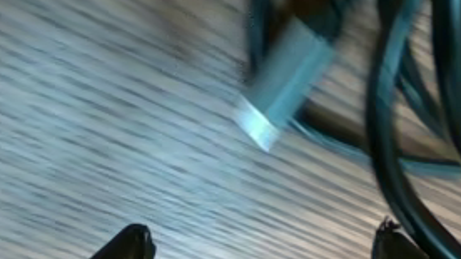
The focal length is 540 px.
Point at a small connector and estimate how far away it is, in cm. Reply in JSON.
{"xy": [296, 64], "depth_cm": 11.1}
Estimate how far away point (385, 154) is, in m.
0.13
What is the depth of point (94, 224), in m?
0.14
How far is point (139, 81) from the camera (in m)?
0.12
